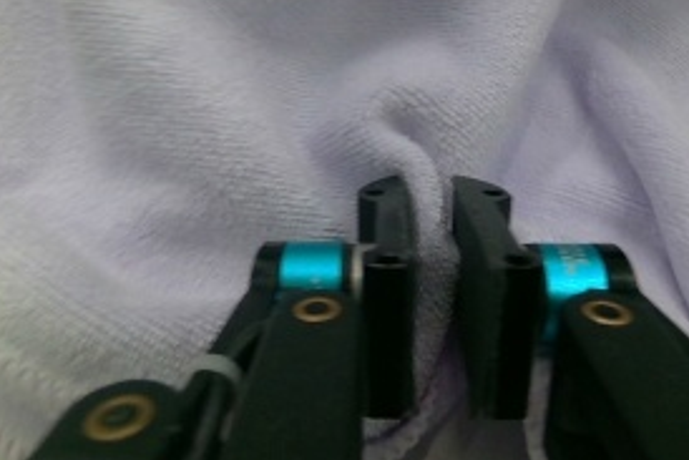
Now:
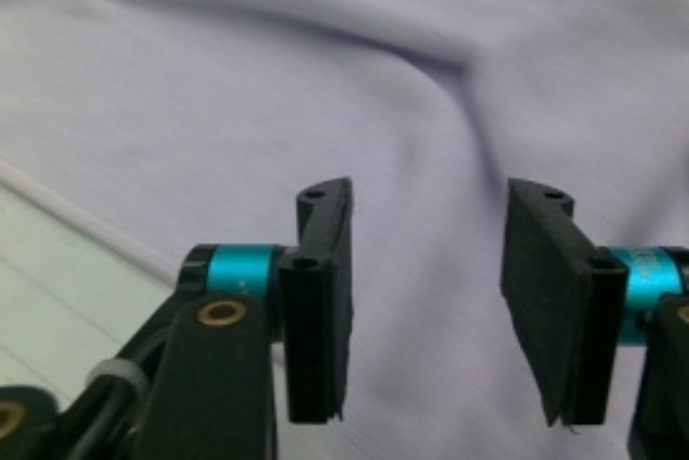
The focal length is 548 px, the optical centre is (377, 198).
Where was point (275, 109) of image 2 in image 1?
[155, 105]
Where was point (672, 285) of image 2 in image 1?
on the gripper
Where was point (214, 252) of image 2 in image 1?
on the gripper
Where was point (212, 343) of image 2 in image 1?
on the gripper
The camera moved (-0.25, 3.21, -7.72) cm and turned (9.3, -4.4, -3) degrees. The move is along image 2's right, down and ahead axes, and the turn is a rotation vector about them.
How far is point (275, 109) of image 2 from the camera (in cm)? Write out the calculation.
Match in image 1: (155, 105)
Lens distortion: small
Without the rotation = (155, 105) rotated by (-9.3, 4.4, 3) degrees = (208, 186)
Shift in y = 186 − 109 = 77 px
Pixels from centre = 186 − 198 = -12 px
Depth = (focal length × move down − pixels from centre × move ahead) ÷ shift = (548 × 3.21 − (-12) × (-7.72)) ÷ 77 = (1759.08 − 92.64) ÷ 77 = 1666.44 ÷ 77 = 21.6 cm
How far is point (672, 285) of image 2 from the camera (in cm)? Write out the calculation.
Match in image 1: it moves with the camera, so can't triangulate
Depth by eye ≈ 7.9 cm
